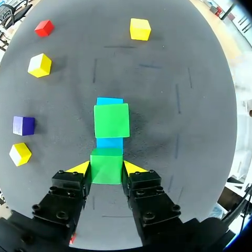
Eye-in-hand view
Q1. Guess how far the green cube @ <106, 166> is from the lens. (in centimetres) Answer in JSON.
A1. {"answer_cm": 9.2}

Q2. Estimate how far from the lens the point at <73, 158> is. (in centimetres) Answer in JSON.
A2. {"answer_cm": 14.8}

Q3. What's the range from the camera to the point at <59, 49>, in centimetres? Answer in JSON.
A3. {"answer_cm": 14.0}

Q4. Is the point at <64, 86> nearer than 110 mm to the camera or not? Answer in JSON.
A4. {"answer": false}

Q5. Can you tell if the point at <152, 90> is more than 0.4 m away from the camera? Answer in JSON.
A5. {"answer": false}

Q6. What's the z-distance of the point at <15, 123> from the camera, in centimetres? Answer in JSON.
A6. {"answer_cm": 11.1}

